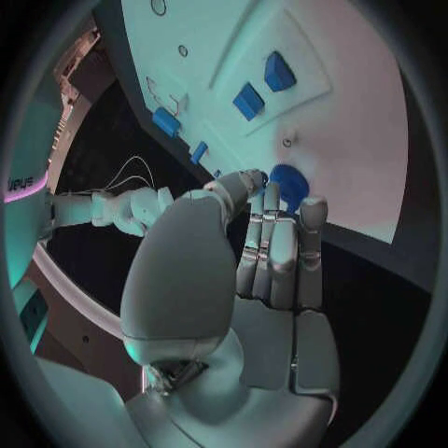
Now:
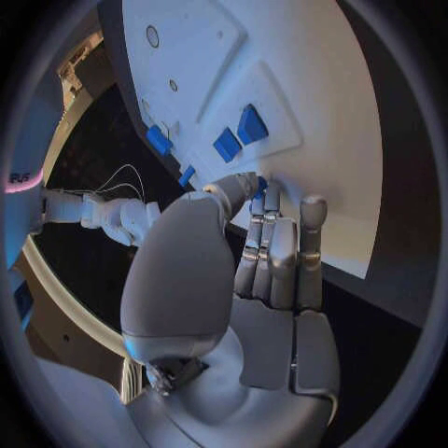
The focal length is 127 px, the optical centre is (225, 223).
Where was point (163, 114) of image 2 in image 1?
[171, 88]
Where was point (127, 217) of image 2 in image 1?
[138, 207]
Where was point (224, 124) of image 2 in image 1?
[244, 80]
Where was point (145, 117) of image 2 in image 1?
[149, 100]
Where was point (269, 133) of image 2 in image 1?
[296, 79]
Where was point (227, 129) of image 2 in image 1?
[247, 84]
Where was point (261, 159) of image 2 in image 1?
[286, 114]
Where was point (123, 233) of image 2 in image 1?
[135, 224]
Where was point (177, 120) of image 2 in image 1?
[186, 93]
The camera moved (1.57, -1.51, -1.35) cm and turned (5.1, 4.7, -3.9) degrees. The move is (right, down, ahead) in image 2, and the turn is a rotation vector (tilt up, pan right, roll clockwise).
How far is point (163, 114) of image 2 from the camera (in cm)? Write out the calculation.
Match in image 1: (171, 88)
Lens distortion: too large to triangulate
Estimated depth ≈ 15.5 cm
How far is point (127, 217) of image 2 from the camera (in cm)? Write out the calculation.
Match in image 1: (138, 207)
Lens distortion: too large to triangulate
Estimated depth ≈ 26.8 cm
